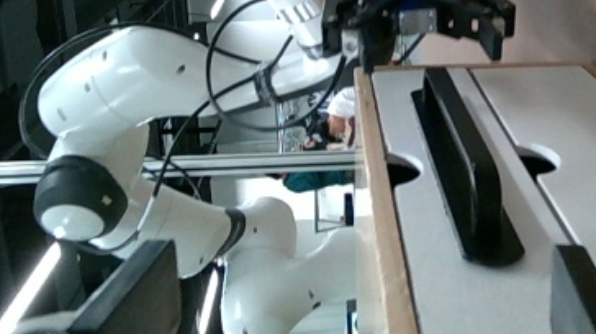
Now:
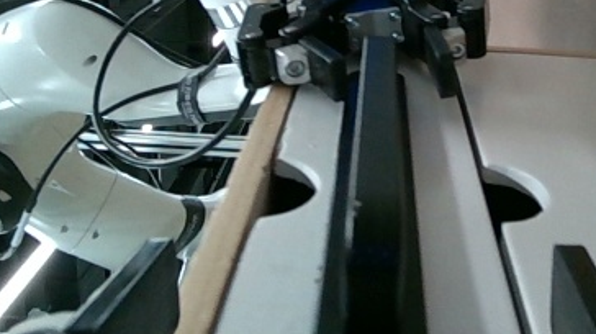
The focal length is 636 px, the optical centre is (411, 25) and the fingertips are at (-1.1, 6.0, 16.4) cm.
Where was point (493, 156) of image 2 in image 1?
[520, 137]
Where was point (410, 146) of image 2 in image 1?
[475, 126]
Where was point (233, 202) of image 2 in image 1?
[376, 177]
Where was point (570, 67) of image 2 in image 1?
[556, 73]
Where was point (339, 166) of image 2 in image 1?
[431, 151]
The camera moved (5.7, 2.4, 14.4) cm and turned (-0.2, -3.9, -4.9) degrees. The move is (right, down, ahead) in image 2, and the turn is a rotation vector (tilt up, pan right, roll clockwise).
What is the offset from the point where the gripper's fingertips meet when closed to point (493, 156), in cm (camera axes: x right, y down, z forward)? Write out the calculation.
Match in image 1: (520, 137)
Lens distortion: small
Corrected for the turn = (520, 137) rotated by (0.2, 3.9, 4.9) degrees = (555, 147)
Disparity in x = 555 - 493 = 62 px
Pixels from centre = 555 - 411 = 144 px
Depth = (focal length × move right - pixels from centre × move ahead) / disparity = (636 × 5.7 - 144 × 14.4) / 62 = (3625.2 - 2073.6) / 62 = 1551.6 / 62 = 25.0 cm
Right of the camera = (x - centre x) × depth / focal length = (493 - 411) × 25.0 / 636 = 3.2 cm
Down from the camera = (y - centre y) × depth / focal length = (156 - 25) × 25.0 / 636 = 5.1 cm
From the fingertips = (right, down, depth) - fingertips = (3.2, 5.1, 25.0) - (-1.1, 6.0, 16.4) = (4.3, -0.9, 8.6) cm
Is that point where the fingertips would close? no
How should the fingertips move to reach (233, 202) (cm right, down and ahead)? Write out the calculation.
Match in image 1: (376, 177)
Lens distortion: small
Corrected for the turn = (376, 177) rotated by (0.2, 3.9, 4.9) degrees = (407, 173)
Disparity in x = 407 - 233 = 174 px
Pixels from centre = 407 - 411 = -4 px
Depth = (focal length × move right - pixels from centre × move ahead) / disparity = (636 × 5.7 - (-4) × 14.4) / 174 = (3625.2 - (-57.6)) / 174 = 3682.8 / 174 = 21.2 cm
Right of the camera = (x - centre x) × depth / focal length = (233 - 411) × 21.2 / 636 = -5.9 cm
Down from the camera = (y - centre y) × depth / focal length = (202 - 25) × 21.2 / 636 = 5.9 cm
From the fingertips = (right, down, depth) - fingertips = (-5.9, 5.9, 21.2) - (-1.1, 6.0, 16.4) = (-4.8, -0.1, 4.8) cm
Is that point where the fingertips would close? no
